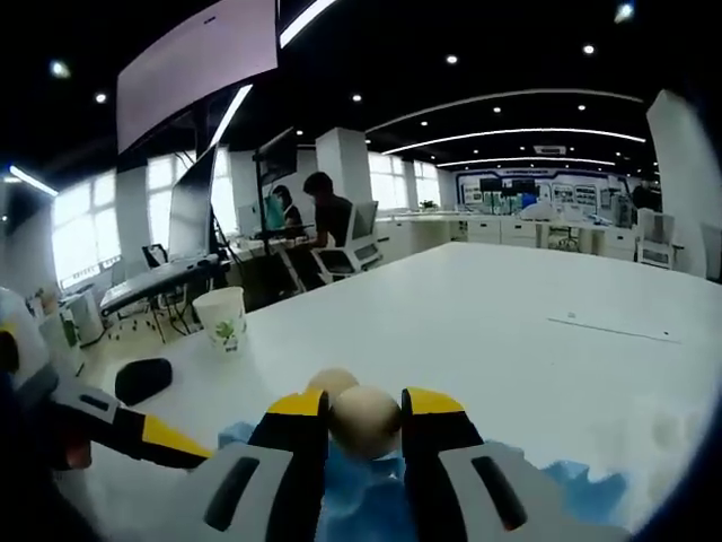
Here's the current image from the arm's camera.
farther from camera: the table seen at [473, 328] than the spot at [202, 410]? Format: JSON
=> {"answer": true}
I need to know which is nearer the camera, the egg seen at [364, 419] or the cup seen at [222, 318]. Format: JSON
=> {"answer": "egg"}
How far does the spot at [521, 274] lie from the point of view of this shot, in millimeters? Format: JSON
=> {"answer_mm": 466}
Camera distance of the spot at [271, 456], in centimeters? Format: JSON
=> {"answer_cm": 5.0}
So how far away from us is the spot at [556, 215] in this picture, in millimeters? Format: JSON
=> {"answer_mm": 2016}
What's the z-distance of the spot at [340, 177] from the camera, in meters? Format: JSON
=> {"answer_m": 3.949}
